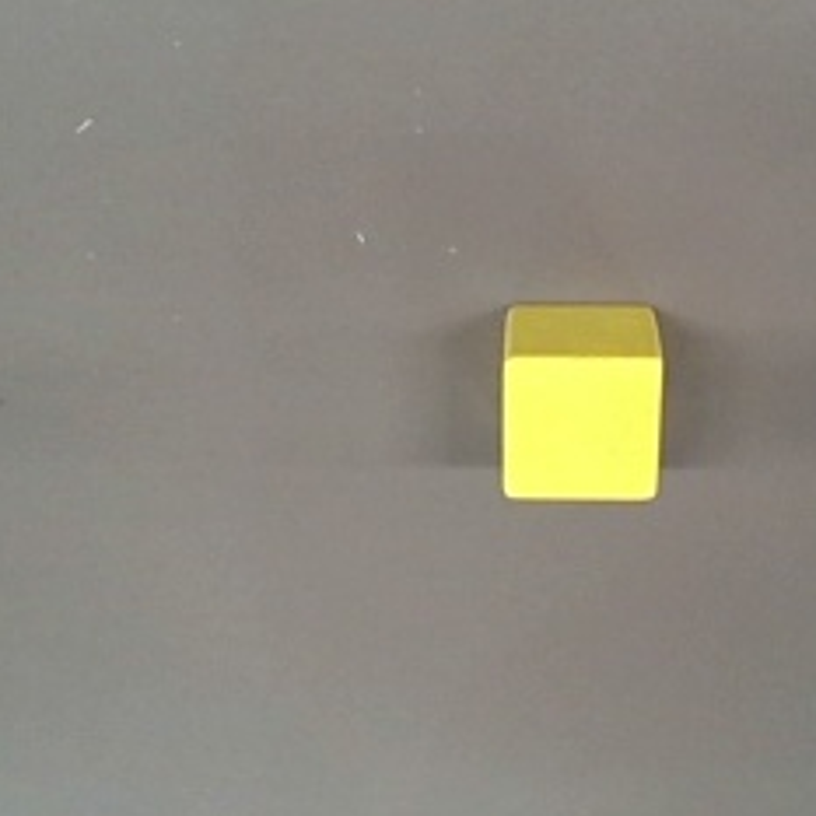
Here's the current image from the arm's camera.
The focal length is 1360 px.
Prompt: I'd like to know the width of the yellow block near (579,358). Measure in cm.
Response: 5 cm.

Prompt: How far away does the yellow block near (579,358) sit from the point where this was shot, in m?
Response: 0.41 m.

